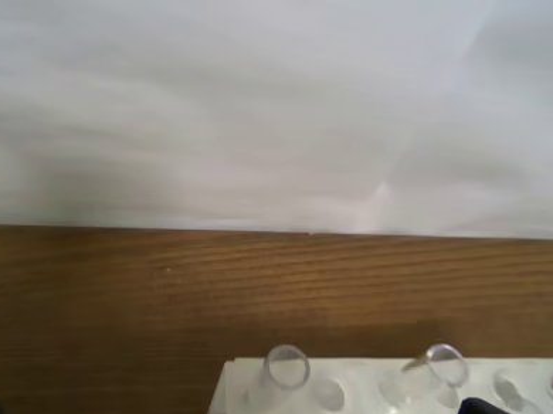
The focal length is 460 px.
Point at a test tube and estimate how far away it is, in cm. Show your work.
Pixel: (288, 372)
Edges: (250, 405), (303, 352)
Apparent span = sqrt((303 - 250)^2 + (405 - 352)^2) = 75 px
Real span ≈ 3.4 cm
Distance = focal length * real span / apparent span = 460 * 3.4 / 75 = 20.9 cm
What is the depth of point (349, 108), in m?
0.27
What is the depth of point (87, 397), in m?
0.28
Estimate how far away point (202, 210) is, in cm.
34.1
